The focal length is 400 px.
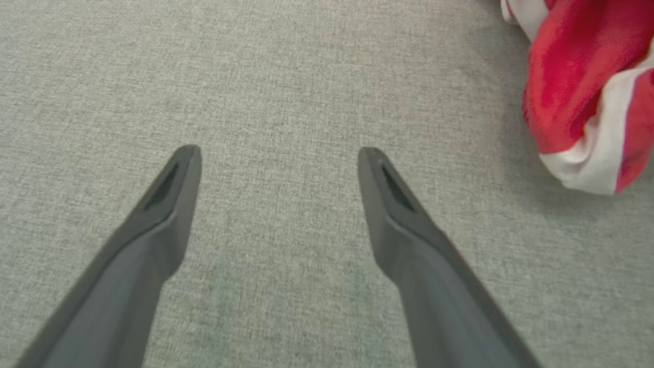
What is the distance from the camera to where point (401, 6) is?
224 millimetres

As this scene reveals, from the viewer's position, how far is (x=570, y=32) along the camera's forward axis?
15.0cm

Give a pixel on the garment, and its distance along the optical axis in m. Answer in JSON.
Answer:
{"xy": [622, 21], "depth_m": 0.145}

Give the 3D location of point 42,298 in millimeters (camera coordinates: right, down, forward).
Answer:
(-99, 41, 129)

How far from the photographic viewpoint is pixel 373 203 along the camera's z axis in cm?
9.3

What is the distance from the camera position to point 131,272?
0.223ft

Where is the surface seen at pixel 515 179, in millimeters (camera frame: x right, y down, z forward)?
(75, -3, 170)

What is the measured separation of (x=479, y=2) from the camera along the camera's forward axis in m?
0.233

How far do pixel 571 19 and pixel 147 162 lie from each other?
0.563ft

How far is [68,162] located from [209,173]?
0.200 feet

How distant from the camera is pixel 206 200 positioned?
0.493ft

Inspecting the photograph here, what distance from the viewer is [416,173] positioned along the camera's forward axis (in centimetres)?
16.6

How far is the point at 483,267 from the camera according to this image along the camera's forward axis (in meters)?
0.152

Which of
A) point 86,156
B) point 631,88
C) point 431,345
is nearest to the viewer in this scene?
point 431,345

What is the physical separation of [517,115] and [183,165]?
0.509 ft

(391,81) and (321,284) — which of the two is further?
(391,81)

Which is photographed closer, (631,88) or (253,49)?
(631,88)

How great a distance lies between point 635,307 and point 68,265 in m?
0.199
